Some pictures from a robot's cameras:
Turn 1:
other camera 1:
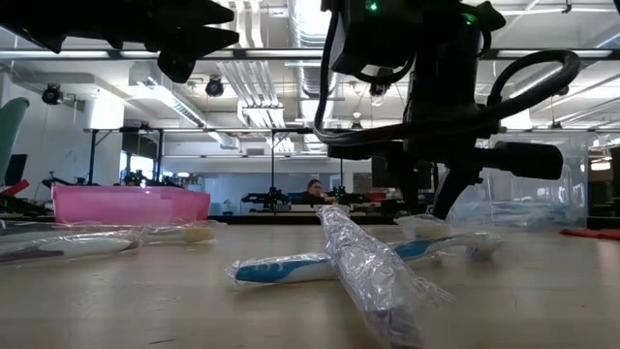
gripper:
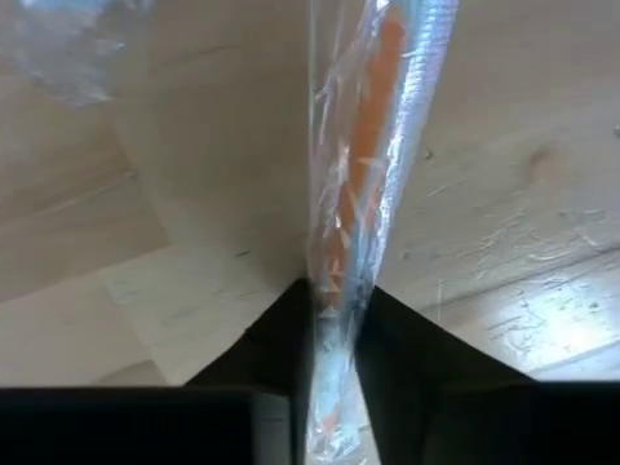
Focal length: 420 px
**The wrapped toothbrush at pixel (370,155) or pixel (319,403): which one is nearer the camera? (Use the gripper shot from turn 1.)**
The wrapped toothbrush at pixel (370,155) sits closer.

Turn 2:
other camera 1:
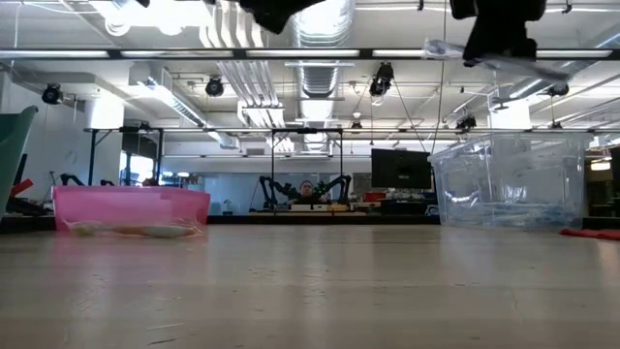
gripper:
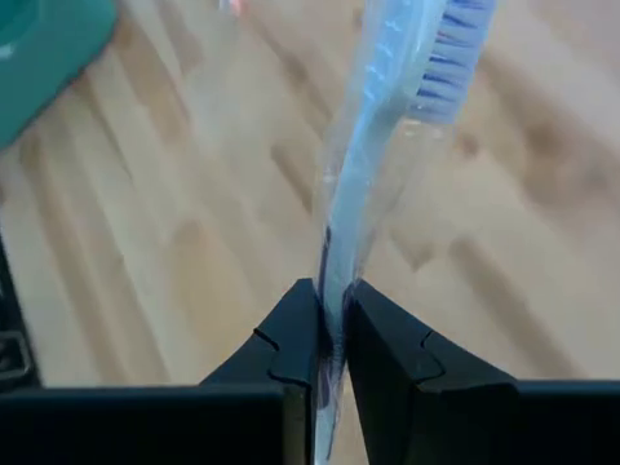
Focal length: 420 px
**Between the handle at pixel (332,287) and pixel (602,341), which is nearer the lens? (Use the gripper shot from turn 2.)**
Closer: the handle at pixel (332,287)

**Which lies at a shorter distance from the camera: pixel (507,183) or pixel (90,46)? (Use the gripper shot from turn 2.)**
Pretty sure it's pixel (507,183).

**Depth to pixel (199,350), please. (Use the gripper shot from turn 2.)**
The depth is 13.8 in.

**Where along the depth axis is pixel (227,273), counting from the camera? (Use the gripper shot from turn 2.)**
The depth is 14.0 in.

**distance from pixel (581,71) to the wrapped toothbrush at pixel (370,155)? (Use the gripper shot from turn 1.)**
The distance is about 1.8 in.

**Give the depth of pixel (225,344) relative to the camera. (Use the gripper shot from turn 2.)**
About 13.5 in.

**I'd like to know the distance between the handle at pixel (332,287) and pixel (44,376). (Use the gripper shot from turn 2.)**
About 17.0 in, straight-line.

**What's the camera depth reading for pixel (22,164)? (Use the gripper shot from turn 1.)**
Pixel (22,164) sits about 2.9 in away.

